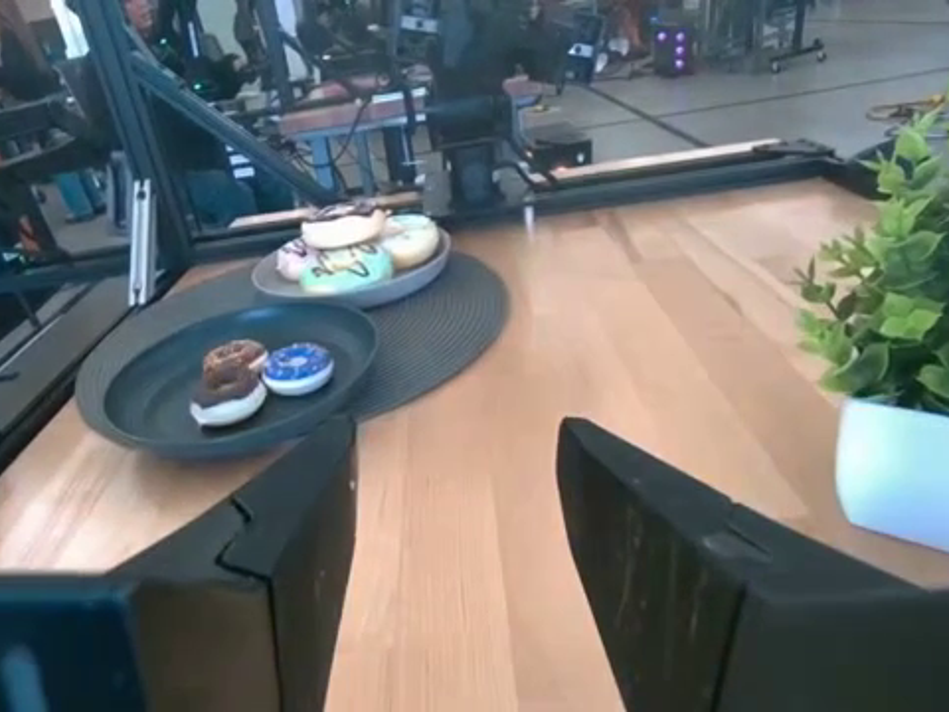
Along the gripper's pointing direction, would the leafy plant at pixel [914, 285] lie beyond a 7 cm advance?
Yes
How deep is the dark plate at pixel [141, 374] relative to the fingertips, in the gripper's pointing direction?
0.338 m ahead.
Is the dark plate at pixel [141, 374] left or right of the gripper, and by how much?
Something like 0.195 m left.
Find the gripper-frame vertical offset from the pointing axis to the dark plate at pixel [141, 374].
Go 0.123 m down.
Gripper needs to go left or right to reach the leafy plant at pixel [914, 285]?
For the leafy plant at pixel [914, 285], it's right.
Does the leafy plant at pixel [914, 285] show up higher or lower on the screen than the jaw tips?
The leafy plant at pixel [914, 285] is higher in the picture.
